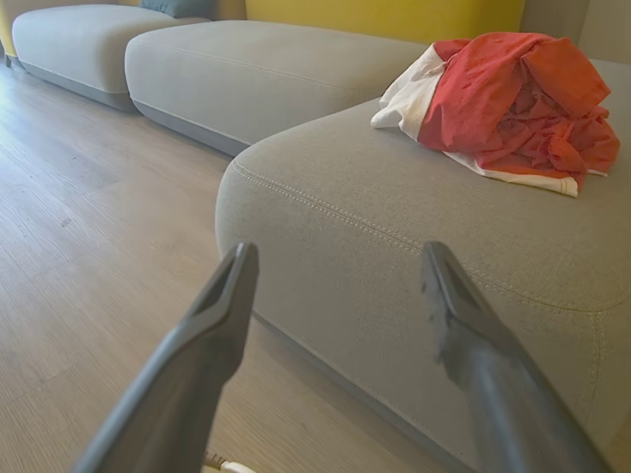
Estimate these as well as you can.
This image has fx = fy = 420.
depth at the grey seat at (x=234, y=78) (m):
1.17
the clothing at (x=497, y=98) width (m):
0.16
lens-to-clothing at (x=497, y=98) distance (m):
0.47
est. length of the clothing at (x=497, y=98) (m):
0.27
